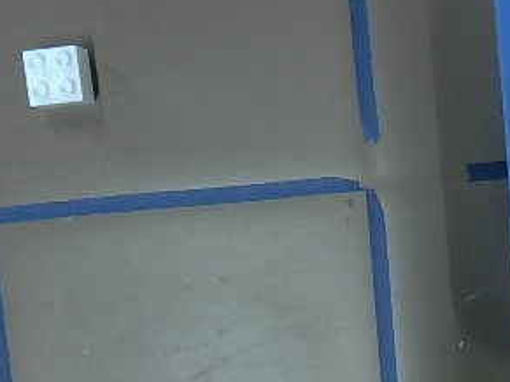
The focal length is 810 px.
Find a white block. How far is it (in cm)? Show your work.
Position in the image: (56, 70)
Opposite edges: (27, 80), (89, 73)
Apparent size = √((89 − 27)² + (80 − 73)²) = 62 px
Real size ≈ 3.5 cm
Depth = focal length × real size ÷ apparent size = 810 × 3.5 ÷ 62 = 45.7 cm
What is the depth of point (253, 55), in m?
0.481
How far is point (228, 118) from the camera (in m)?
0.486
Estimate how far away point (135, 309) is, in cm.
50.1
